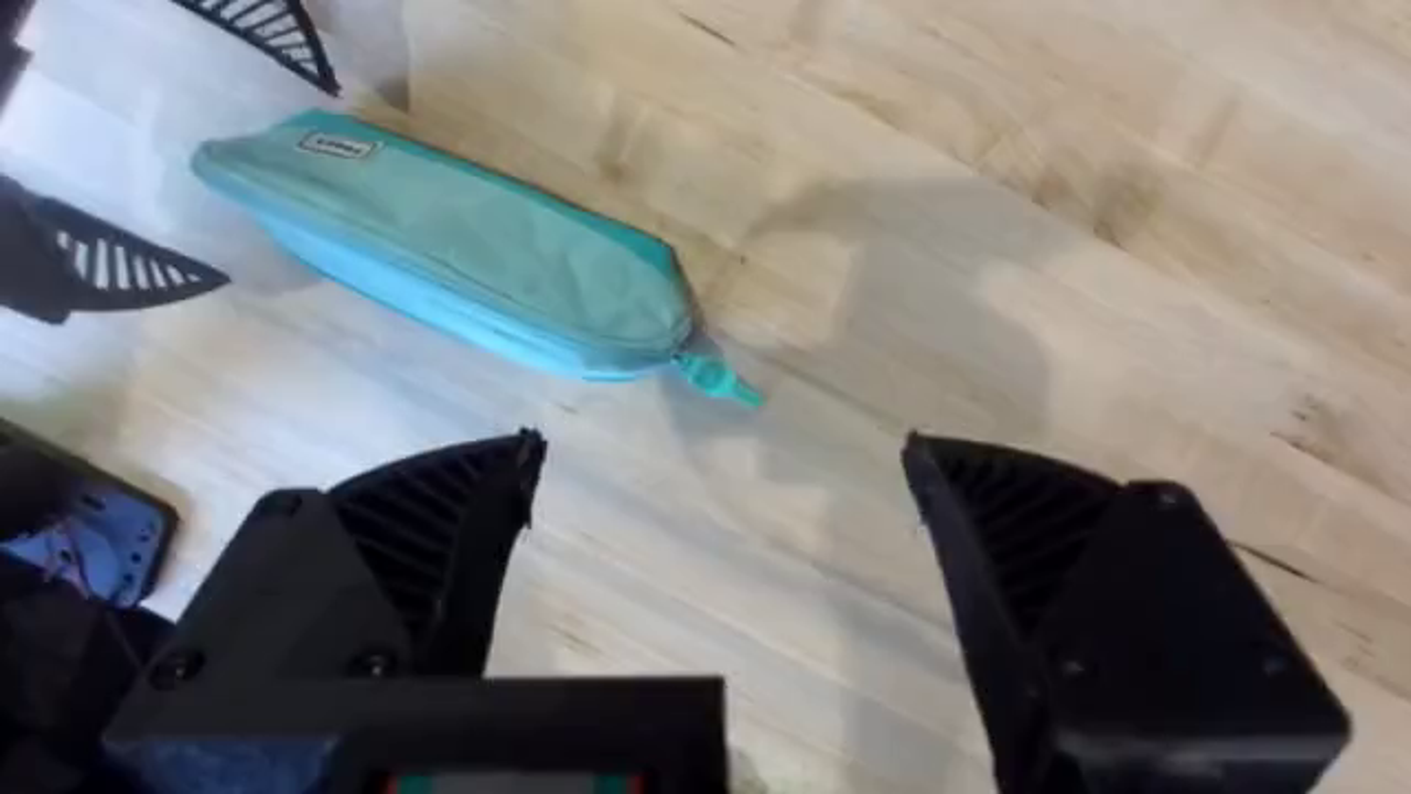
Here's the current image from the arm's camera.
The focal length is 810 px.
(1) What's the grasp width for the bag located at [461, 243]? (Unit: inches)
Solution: Something like 3.1 inches.
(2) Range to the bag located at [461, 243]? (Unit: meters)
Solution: The camera is 0.360 meters from the bag located at [461, 243].
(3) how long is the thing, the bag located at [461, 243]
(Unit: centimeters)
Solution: Estimated 26.6 centimeters.
